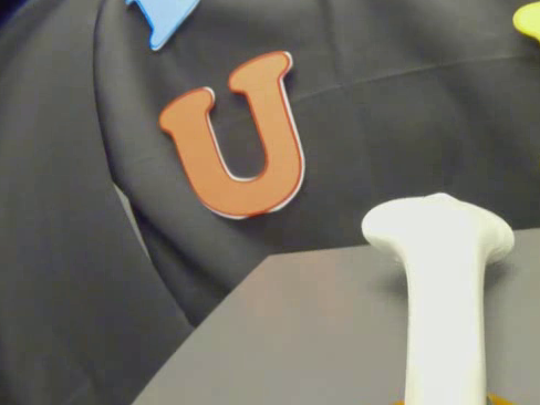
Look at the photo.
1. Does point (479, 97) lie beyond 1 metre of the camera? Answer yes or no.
No.
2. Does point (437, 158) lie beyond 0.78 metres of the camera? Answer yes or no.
No.
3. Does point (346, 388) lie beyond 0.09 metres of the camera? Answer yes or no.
Yes.
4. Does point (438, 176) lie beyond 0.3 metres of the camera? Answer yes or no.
Yes.
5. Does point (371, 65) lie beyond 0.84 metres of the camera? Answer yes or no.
No.
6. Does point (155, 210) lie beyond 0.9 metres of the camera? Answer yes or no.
No.
